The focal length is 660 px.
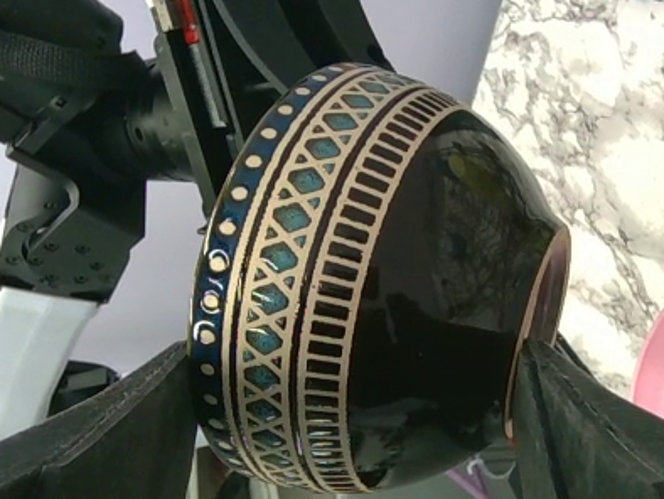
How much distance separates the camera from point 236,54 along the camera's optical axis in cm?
22.3

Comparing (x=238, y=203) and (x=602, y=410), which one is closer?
(x=602, y=410)

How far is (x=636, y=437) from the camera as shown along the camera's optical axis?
85mm

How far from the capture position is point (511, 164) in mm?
148

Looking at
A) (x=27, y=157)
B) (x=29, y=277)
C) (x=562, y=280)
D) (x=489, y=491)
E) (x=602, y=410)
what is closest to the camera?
(x=602, y=410)

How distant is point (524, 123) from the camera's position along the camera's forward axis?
58.0cm

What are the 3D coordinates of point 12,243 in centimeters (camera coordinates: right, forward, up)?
(-15.1, 32.8, 0.3)

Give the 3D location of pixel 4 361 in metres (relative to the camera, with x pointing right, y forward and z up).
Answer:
(-0.190, 0.399, -0.065)

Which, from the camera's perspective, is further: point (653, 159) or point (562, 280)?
point (653, 159)

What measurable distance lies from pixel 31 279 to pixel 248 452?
249 millimetres

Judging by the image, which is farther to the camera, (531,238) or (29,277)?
(29,277)

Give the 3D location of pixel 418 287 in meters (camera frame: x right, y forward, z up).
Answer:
(0.017, 0.125, -0.007)

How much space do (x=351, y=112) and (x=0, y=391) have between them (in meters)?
0.372

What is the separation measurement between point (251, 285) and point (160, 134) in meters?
0.165

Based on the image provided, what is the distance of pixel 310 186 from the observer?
0.410ft

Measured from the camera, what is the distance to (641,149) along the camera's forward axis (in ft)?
1.428

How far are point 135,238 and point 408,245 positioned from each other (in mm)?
232

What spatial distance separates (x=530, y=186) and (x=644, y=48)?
35.6 cm

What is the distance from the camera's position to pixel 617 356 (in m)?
0.446

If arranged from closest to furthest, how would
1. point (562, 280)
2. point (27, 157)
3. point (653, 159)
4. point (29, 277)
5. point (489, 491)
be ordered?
point (562, 280) → point (27, 157) → point (29, 277) → point (653, 159) → point (489, 491)

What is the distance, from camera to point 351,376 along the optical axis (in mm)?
122

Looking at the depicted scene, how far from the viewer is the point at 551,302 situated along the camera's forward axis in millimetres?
148

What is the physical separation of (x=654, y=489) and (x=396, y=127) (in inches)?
3.29
